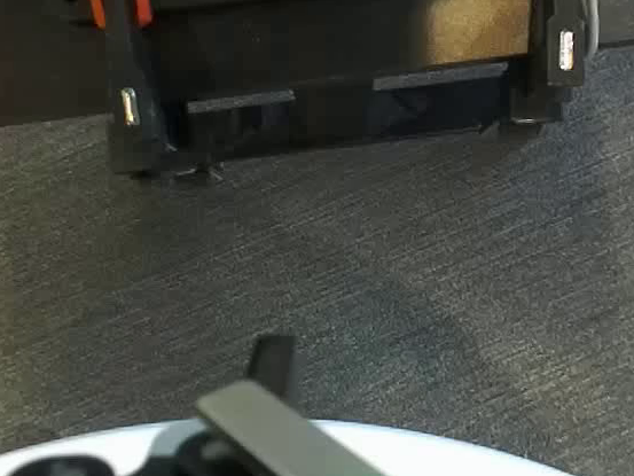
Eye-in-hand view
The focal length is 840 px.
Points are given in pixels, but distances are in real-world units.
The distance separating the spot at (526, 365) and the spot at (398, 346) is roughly 16.0 cm.
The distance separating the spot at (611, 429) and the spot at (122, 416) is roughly 60.7 cm.
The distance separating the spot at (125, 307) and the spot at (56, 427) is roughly 17.1 cm.
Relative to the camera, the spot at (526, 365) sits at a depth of 102.5 cm.
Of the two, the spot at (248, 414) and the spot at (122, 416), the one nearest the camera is the spot at (248, 414).
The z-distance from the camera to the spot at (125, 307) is 107.2 cm.
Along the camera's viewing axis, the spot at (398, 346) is 104.0 cm out.
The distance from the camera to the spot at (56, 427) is 107.1 cm.
